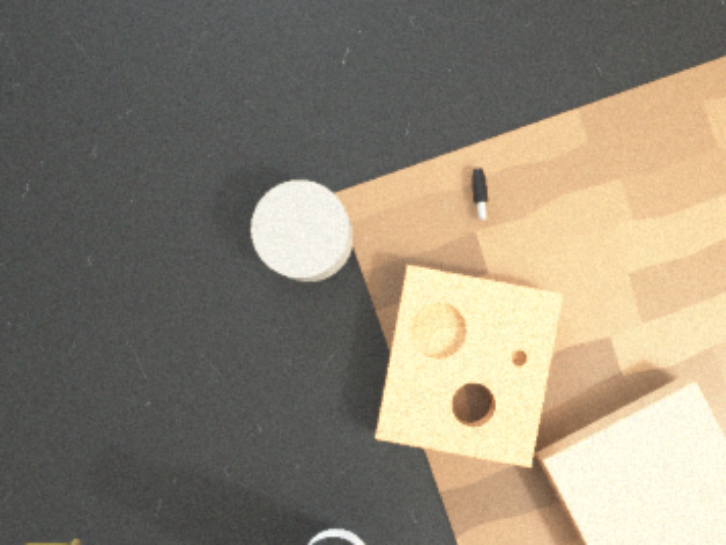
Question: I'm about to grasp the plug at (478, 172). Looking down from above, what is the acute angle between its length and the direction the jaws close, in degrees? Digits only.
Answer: 84

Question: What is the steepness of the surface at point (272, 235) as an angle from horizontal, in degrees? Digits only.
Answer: 0

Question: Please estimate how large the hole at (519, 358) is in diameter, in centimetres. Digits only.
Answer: 1.0

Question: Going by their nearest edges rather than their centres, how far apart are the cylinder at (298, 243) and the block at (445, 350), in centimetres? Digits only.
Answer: 3.7

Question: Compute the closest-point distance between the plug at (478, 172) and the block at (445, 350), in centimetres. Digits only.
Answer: 3.7

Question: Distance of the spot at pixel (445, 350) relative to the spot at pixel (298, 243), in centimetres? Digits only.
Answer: 10.7

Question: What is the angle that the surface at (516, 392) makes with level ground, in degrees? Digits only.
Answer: 0

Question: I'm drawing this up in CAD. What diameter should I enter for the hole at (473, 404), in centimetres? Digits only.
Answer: 2.6

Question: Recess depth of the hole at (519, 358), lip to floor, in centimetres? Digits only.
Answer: 0.6

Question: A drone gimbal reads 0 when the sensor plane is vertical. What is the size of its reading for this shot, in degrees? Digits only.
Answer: 82

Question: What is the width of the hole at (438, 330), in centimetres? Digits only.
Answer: 3.3

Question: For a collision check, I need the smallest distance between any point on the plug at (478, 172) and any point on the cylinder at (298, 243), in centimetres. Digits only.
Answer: 7.7

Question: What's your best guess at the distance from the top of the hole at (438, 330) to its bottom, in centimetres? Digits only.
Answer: 0.6

